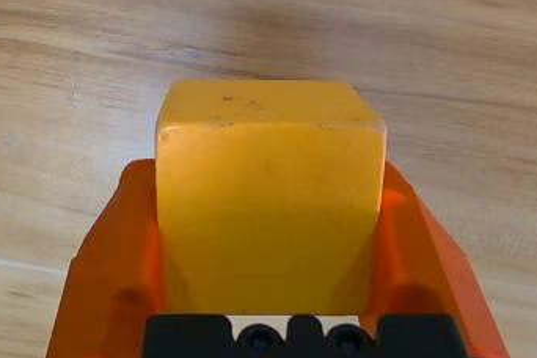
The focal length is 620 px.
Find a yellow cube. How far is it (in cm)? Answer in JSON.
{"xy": [270, 165], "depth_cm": 11.2}
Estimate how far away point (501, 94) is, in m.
0.24
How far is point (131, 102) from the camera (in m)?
0.24
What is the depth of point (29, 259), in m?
0.26
